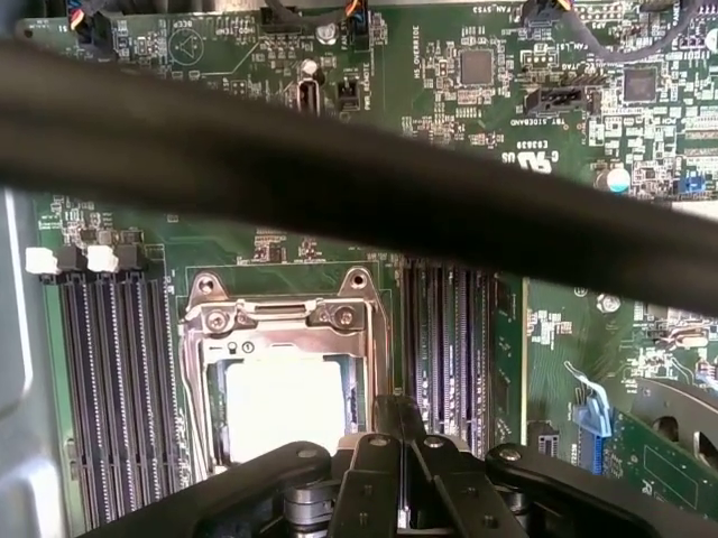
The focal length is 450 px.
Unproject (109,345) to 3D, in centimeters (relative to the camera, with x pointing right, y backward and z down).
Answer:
(-9.2, -16.2, 2.6)

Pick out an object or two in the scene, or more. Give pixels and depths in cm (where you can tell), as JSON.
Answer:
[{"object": "cpu", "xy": [286, 407], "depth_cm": 16.0}, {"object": "metal-framed socket", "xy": [203, 371], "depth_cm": 16.0}, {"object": "thick black cable", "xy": [338, 181]}]

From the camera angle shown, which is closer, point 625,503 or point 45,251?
point 625,503

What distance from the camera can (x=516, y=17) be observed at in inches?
6.00

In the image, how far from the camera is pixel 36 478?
163mm

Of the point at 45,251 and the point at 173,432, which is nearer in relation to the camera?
the point at 45,251

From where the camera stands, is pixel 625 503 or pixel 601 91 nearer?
pixel 625 503

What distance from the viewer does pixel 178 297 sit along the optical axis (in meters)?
0.162

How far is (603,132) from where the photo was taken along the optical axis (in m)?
0.157

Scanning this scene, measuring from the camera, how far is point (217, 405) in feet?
0.530

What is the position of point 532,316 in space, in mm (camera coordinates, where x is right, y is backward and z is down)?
(64, -164, 16)

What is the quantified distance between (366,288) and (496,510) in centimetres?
9.3

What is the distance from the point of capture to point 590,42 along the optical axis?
0.458ft

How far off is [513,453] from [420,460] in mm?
24

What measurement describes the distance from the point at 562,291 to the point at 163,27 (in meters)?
0.171

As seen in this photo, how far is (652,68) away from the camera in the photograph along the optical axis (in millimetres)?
153

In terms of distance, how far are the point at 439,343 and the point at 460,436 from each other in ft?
0.122

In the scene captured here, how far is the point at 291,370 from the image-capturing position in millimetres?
158
